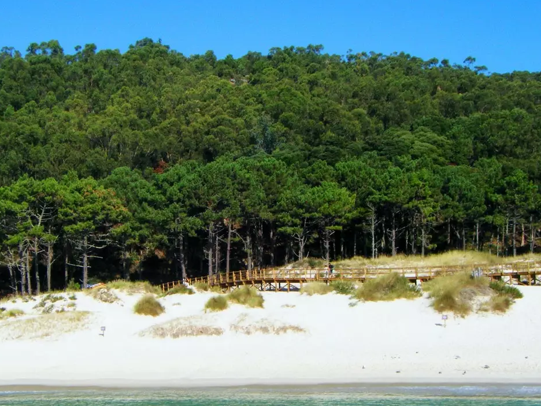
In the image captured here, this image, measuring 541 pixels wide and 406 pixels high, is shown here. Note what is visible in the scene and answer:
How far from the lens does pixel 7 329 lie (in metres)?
39.0

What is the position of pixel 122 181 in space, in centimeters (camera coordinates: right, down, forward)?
(-1324, -194, 6282)

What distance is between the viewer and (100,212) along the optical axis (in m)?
55.7

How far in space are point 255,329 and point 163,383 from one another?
26.8 ft

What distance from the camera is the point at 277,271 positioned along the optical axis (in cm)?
5017

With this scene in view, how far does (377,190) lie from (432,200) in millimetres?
4661

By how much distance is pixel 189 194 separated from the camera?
56.2m

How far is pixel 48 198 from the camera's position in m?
54.1

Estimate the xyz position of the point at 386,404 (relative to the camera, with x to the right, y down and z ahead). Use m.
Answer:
(4.17, 7.26, 25.31)

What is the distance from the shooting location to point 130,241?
56089 millimetres

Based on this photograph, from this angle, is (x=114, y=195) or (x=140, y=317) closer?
(x=140, y=317)

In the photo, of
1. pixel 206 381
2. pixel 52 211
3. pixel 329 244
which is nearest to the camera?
pixel 206 381

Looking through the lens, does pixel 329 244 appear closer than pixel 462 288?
No

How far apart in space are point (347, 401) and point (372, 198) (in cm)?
3536

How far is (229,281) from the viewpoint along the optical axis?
164 feet

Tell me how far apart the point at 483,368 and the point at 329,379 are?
6.91 m

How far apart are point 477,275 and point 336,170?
2439 cm

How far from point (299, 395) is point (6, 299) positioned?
93.1 ft

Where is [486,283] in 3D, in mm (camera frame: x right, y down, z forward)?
(12426, 4660, 41459)

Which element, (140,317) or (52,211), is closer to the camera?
(140,317)

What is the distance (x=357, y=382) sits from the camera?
29663 mm

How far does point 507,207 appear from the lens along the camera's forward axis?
2561 inches

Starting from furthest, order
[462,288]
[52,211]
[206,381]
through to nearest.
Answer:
1. [52,211]
2. [462,288]
3. [206,381]
